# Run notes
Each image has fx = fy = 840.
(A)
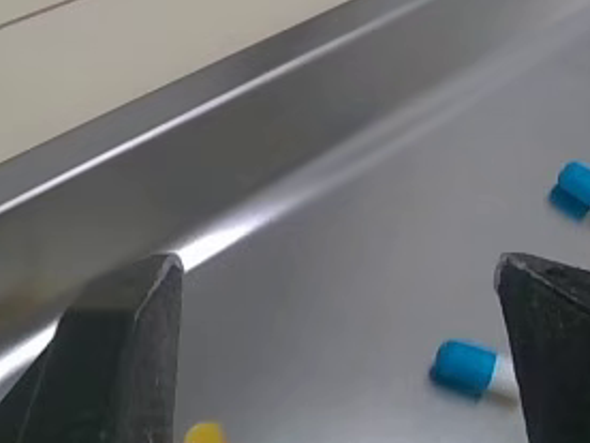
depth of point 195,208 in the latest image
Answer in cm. about 18.9 cm
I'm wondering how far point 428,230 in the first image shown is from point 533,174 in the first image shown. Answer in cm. about 3.5 cm
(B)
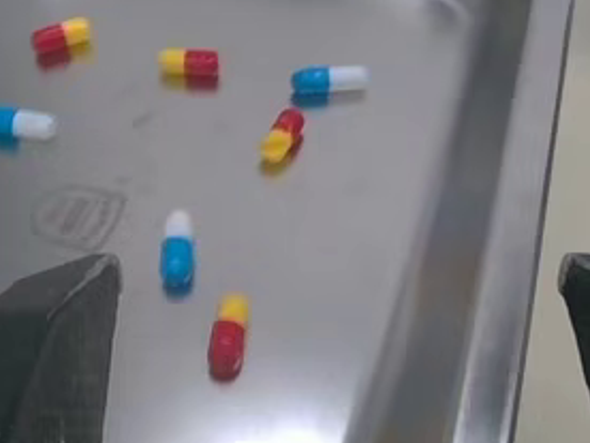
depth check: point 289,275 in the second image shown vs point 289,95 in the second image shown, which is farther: point 289,95 in the second image shown
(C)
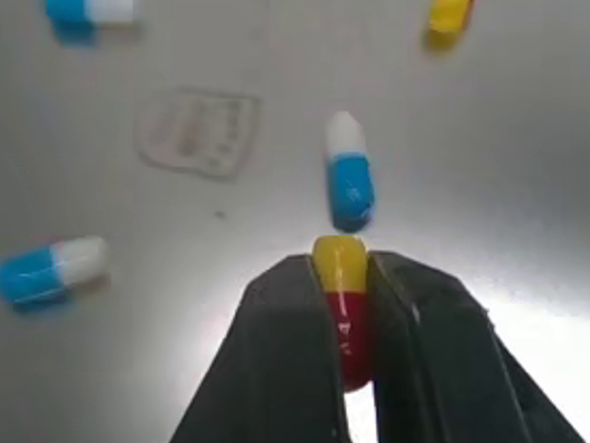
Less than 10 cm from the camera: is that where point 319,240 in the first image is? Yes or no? no
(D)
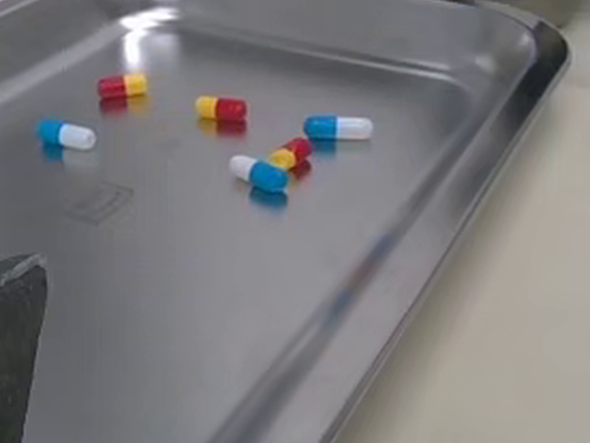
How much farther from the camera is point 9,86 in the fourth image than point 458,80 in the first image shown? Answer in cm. 8.7 cm
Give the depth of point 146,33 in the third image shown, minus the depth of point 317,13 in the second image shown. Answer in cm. -10.2 cm
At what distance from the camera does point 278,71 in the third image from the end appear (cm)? about 25.5 cm
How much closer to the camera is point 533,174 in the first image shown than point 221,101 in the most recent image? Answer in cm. 8.0 cm
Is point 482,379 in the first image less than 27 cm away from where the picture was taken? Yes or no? yes
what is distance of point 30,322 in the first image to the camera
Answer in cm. about 16.7 cm
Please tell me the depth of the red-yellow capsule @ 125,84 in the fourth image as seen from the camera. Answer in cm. about 30.7 cm
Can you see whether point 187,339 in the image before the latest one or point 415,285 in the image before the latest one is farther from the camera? point 187,339 in the image before the latest one
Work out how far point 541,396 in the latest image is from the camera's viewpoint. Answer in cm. about 18.1 cm
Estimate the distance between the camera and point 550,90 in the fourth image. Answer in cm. about 25.9 cm
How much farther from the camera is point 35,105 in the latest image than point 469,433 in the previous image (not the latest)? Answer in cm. 23.9 cm
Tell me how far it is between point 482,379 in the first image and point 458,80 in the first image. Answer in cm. about 9.4 cm
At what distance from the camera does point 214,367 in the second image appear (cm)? about 18.8 cm
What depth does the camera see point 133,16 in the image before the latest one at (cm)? about 17.2 cm
